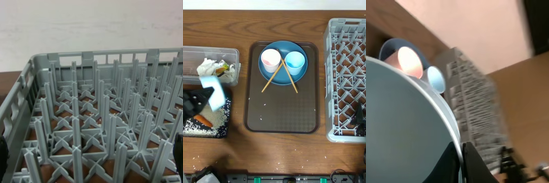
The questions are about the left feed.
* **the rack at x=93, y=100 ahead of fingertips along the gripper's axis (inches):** 11.2
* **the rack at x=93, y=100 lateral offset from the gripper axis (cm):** 1.5 right
